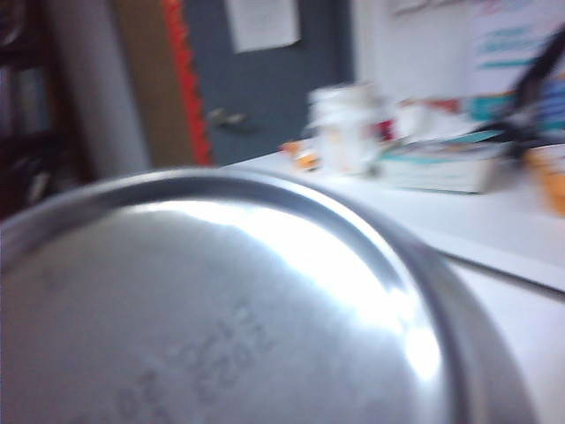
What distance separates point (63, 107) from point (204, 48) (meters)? 0.96 m.
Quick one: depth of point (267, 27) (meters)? 1.25 m.
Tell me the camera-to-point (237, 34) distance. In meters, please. 1.26 m.
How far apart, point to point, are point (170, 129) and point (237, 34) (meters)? 0.67 m.
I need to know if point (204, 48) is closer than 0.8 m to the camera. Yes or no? No.
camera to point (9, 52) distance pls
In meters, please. 1.68 m.
